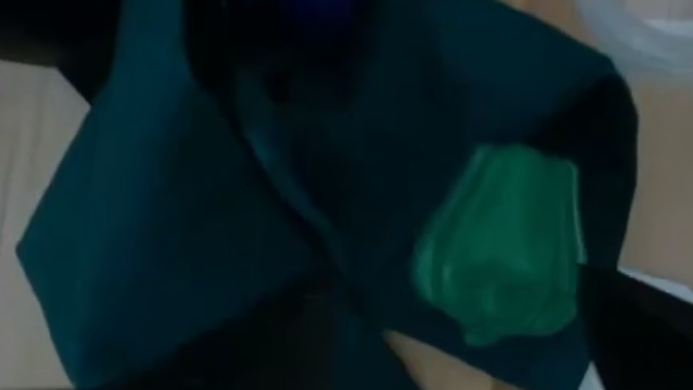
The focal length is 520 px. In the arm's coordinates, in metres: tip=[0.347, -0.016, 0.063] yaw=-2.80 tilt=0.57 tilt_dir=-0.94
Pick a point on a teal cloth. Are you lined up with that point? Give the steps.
Teal cloth: pixel (170, 260)
Going straight down, the gripper lands at: (470, 294)
Error right in the picture ≈ -0.082 m
Error up in the picture ≈ 0.010 m
Picture right, in the arm's axes = (cos(yaw), sin(yaw)) = (cos(-2.80), sin(-2.80)) = (-0.942, -0.335)
Picture up, in the arm's axes = (-sin(yaw), cos(yaw)) = (0.335, -0.942)
Move = error right × picture right + error up × picture up = -0.082 × (-0.942, -0.335) + 0.010 × (0.335, -0.942) = (0.081, 0.018) m
Target = tip + move = (0.347, -0.016) + (0.081, 0.018) = (0.428, 0.002) m
Distance to move = √(0.081² + 0.018²) = 0.083 m
Lined up (within 0.02 m)? 0.083 ≥ 0.02, so no
